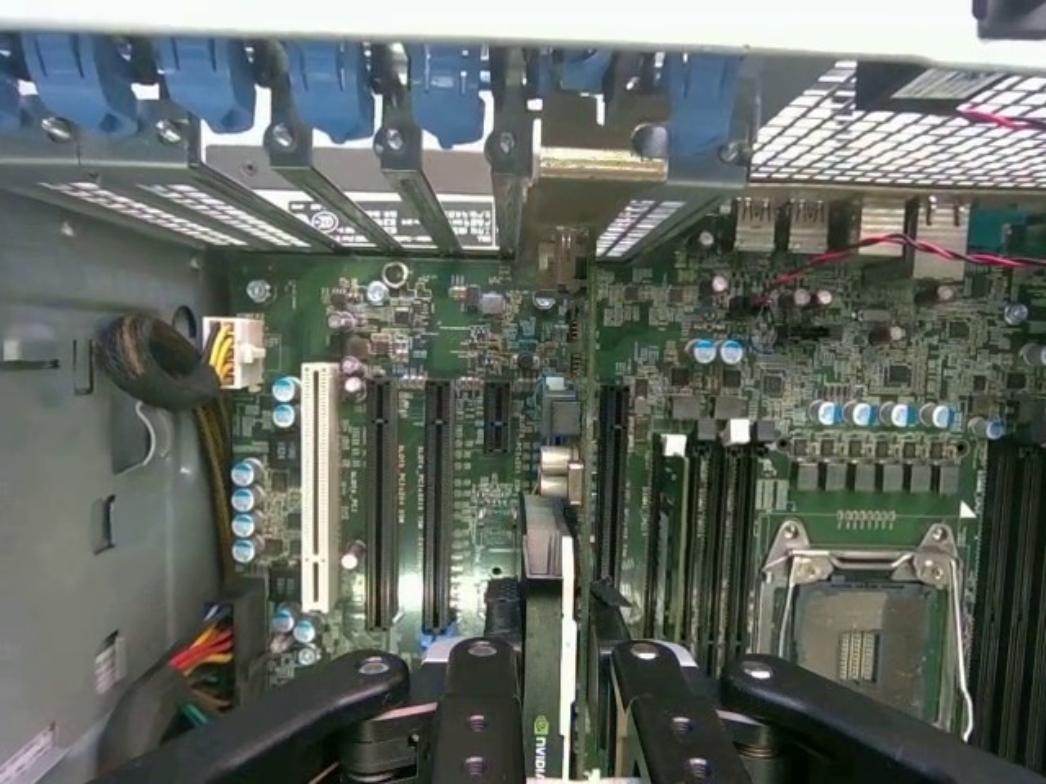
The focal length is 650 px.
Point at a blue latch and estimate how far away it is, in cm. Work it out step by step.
Location: (211, 80)
Edges: (167, 85), (255, 85)
Span in pixels = 255 - 167 = 88 px
Actual span ~ 1.4 cm
Distance = focal length * actual span / span in pixels = 650 * 1.4 / 88 = 10.3 cm
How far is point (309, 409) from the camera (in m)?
0.218
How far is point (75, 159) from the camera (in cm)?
11.6
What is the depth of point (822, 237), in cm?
21.1
